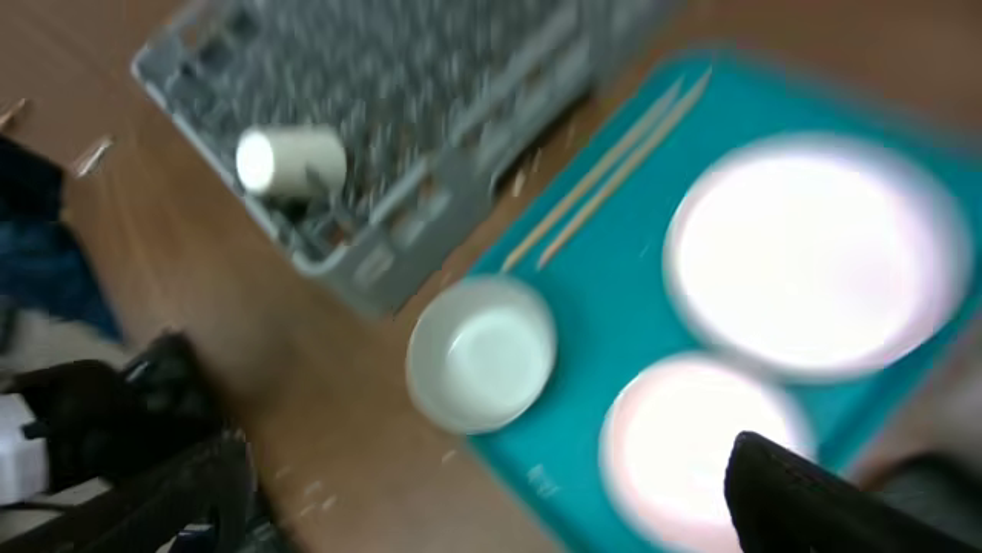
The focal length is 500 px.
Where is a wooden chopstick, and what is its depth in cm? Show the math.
Location: (680, 109)
Edges: (538, 267), (710, 76)
Span in the image = sqrt((710 - 538)^2 + (267 - 76)^2) = 257 px
Actual span ≈ 24.8 cm
Depth = focal length * actual span / span in the image = 500 * 24.8 / 257 = 48.2 cm
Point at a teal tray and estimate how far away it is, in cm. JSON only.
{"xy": [602, 284], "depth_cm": 42.9}
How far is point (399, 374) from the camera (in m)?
0.459
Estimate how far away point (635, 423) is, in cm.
35.2
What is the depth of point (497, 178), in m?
0.488
